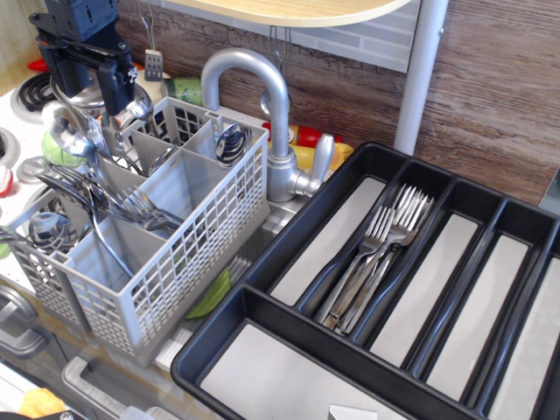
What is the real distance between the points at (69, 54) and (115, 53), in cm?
6.1
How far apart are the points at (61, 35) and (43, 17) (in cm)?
3.6
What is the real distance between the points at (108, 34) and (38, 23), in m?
0.06
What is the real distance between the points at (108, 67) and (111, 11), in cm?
4.9
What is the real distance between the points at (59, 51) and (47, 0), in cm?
5.4
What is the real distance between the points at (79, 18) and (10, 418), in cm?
28.4
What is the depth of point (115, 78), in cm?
42.2
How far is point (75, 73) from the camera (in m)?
0.47
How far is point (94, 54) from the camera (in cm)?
43.1
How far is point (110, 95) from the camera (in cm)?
43.1
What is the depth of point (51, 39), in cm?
43.7
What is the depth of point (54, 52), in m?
0.44
